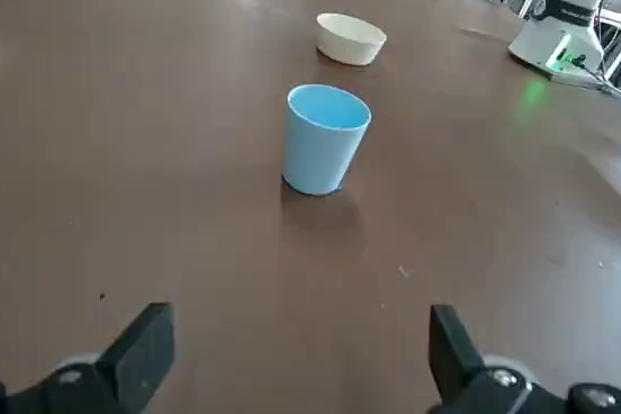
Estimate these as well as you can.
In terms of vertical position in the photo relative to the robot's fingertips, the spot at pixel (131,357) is further down.
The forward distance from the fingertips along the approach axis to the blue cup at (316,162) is 0.235 meters.
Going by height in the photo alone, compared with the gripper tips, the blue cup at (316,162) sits higher.
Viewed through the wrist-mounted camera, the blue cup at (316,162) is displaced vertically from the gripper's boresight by 0.026 meters up.
